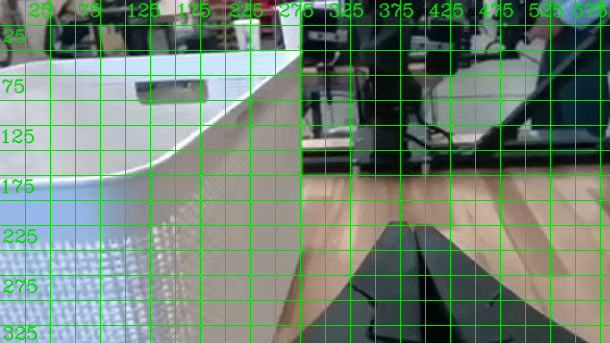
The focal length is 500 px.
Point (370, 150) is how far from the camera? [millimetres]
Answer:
830 millimeters
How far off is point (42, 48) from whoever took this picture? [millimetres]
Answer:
5037 millimeters
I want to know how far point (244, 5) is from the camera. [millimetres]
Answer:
4467 millimeters
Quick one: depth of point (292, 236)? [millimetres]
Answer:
501 millimeters
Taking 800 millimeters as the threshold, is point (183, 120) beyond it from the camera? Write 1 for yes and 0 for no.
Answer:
0
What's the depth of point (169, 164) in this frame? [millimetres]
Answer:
214 millimeters
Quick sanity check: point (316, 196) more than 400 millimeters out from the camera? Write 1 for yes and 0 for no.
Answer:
1
